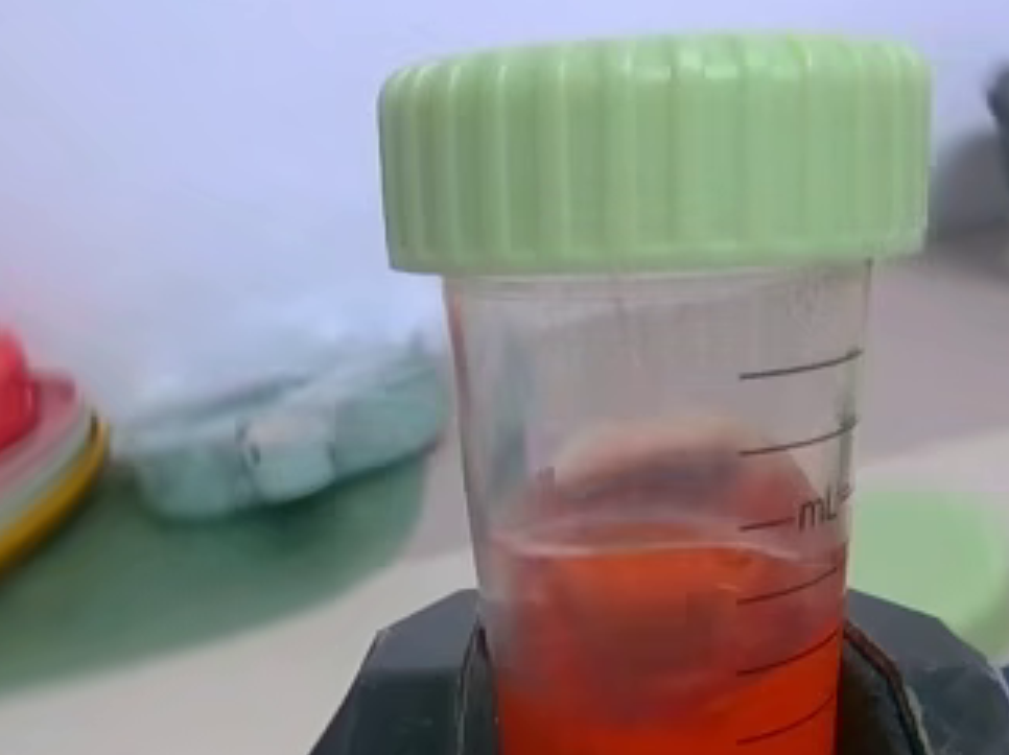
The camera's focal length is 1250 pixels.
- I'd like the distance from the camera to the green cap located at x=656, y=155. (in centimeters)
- ~6.4 centimeters
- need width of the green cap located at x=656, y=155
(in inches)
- ~0.5 inches
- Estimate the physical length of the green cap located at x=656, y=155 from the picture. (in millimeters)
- ~31 millimeters
